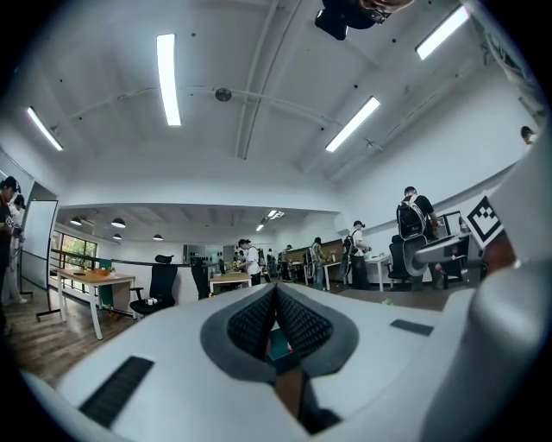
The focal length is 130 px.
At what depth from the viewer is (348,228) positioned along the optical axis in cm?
329.2

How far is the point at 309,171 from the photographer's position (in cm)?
347.9

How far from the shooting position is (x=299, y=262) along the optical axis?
545.9 cm

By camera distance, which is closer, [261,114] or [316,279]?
[261,114]

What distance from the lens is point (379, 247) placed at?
2634 mm

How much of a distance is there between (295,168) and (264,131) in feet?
4.27

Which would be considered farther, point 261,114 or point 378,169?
point 378,169

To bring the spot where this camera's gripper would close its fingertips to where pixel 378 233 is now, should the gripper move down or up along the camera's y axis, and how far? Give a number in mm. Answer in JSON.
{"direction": "down", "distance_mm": 261}

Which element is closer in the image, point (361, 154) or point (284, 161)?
point (361, 154)

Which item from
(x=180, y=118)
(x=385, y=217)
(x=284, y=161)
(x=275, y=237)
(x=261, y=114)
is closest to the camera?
(x=180, y=118)

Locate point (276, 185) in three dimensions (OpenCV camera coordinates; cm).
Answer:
(2.5, -82.6, 297.3)

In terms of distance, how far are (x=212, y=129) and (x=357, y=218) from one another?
3987 millimetres

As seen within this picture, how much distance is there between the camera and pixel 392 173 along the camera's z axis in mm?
2180

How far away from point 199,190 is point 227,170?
0.74m

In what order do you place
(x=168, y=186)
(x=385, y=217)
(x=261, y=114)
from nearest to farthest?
(x=261, y=114), (x=168, y=186), (x=385, y=217)

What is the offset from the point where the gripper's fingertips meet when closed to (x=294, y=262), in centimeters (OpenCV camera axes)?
(87.9, 186.9, 573.0)

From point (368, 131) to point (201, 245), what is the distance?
6302 millimetres

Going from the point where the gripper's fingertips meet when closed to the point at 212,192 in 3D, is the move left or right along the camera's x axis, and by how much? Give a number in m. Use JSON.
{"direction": "left", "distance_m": 1.251}

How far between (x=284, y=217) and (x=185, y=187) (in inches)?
164.39

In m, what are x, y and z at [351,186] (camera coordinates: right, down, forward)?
(2.108, -0.958, 3.253)

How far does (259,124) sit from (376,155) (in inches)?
108.93

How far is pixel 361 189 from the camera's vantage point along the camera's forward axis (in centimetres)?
296.0

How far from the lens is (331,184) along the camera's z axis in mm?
3659

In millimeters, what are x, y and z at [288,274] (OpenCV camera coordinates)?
(620, 2530, 5871)

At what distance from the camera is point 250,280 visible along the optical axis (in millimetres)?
2270

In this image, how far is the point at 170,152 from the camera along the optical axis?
2.25m

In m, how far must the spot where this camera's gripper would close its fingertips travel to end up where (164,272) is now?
2.37
